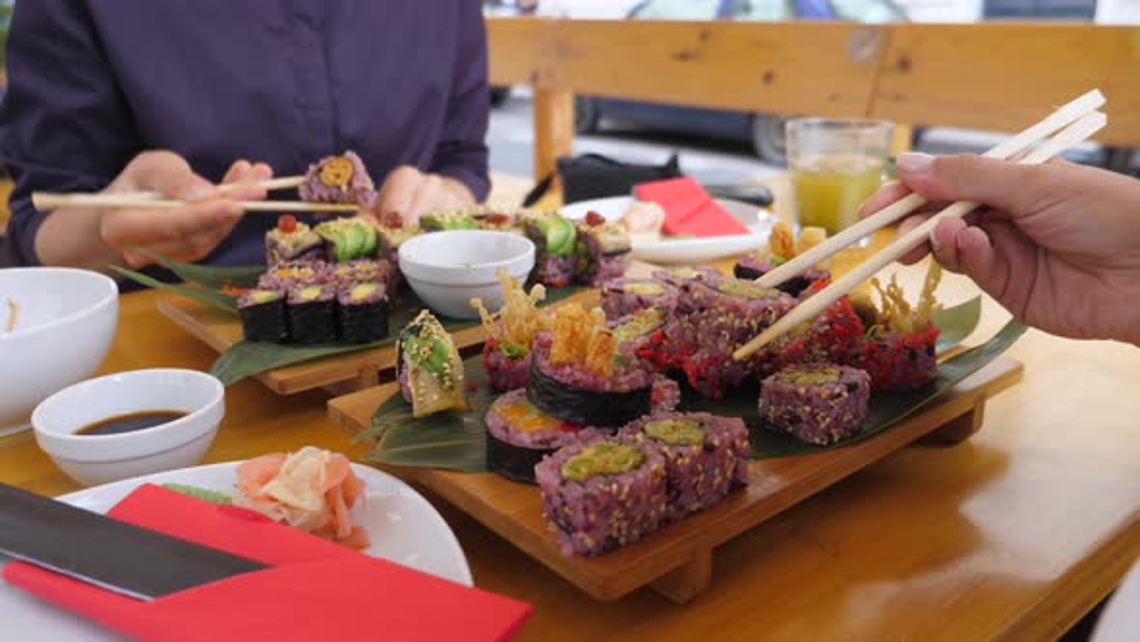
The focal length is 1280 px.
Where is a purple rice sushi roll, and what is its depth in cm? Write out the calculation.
Location: (601, 494)
Opposite edges: (543, 509), (663, 478)
Apparent size = √((663 − 543)² + (509 − 478)²) = 124 px
True size ≈ 5.0 cm
Distance = focal length × true size ÷ apparent size = 1280 × 5.0 ÷ 124 = 51.6 cm
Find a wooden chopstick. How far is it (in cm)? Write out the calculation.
Location: (911, 240)
Opposite edges: (733, 356), (1104, 116)
Apparent size = √((1104 − 733)² + (356 − 116)²) = 442 px
True size ≈ 21.8 cm
Distance = focal length × true size ÷ apparent size = 1280 × 21.8 ÷ 442 = 63.1 cm
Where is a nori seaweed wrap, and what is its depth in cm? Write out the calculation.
Location: (526, 436)
Opposite edges: (487, 437), (599, 432)
Apparent size = √((599 − 487)² + (437 − 432)²) = 112 px
True size ≈ 5.0 cm
Distance = focal length × true size ÷ apparent size = 1280 × 5.0 ÷ 112 = 57.1 cm
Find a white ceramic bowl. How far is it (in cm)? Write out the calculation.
Location: (132, 443)
Opposite edges: (35, 439), (225, 407)
Apparent size = √((225 − 35)² + (439 − 407)²) = 193 px
True size ≈ 9.2 cm
Distance = focal length × true size ÷ apparent size = 1280 × 9.2 ÷ 193 = 61.0 cm
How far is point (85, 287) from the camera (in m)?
0.733
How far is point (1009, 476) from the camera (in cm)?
62.6
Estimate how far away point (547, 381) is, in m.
0.580
